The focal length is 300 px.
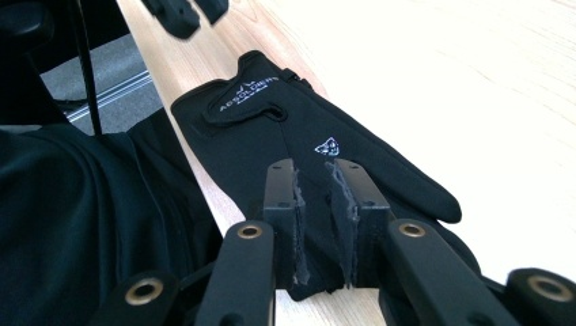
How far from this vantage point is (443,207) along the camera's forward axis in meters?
0.170

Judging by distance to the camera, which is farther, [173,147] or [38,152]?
[173,147]

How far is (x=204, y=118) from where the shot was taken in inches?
8.99

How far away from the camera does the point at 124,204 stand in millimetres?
236

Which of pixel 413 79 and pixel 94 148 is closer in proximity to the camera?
pixel 413 79

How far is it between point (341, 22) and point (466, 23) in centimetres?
10.9

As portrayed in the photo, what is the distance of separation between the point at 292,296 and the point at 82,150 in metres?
0.232

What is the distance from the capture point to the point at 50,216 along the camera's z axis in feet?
0.667

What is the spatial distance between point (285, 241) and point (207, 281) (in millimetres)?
22

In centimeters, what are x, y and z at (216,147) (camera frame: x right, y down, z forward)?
(-5.2, -1.2, 21.8)

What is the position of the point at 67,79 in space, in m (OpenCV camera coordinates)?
(-1.044, -0.401, 1.390)

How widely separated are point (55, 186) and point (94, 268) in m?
0.071

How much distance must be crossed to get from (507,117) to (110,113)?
4.456 feet

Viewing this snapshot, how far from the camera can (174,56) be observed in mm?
308

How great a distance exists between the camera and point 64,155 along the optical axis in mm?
247

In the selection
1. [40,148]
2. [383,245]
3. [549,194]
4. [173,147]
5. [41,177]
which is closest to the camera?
[383,245]

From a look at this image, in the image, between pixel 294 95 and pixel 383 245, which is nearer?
pixel 383 245

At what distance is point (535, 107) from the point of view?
0.203 metres

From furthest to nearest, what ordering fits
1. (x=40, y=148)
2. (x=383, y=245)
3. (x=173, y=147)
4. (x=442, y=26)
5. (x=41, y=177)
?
(x=173, y=147) → (x=442, y=26) → (x=40, y=148) → (x=41, y=177) → (x=383, y=245)

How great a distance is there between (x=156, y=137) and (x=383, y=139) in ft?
0.772

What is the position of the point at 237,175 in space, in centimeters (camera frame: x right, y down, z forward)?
(-3.4, 0.8, 20.3)

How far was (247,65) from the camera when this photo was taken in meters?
0.249

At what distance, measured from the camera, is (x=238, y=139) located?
0.709 ft
